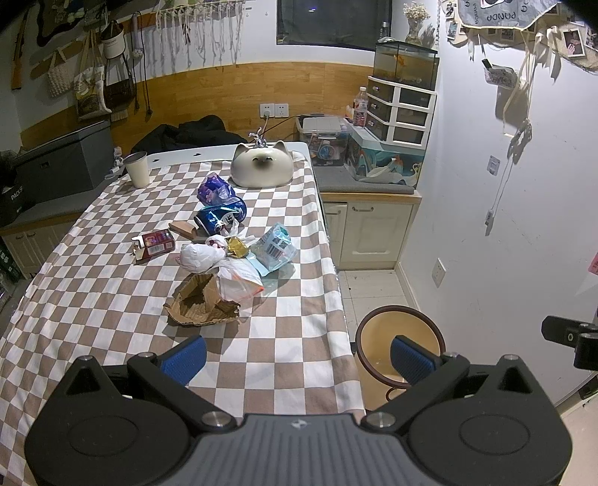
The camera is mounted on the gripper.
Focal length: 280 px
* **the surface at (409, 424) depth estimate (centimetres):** 6
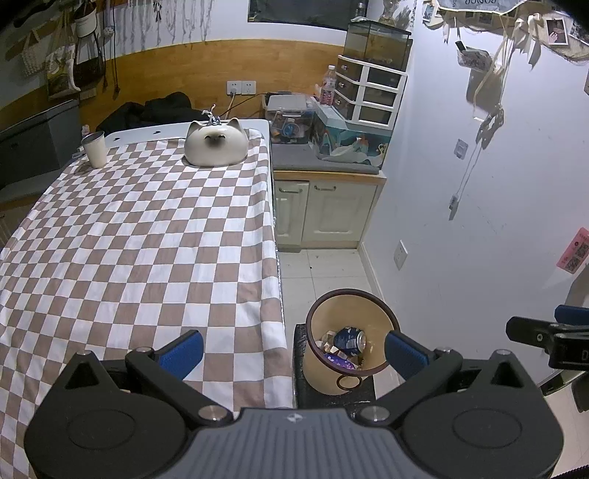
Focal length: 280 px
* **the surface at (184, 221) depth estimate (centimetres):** 51
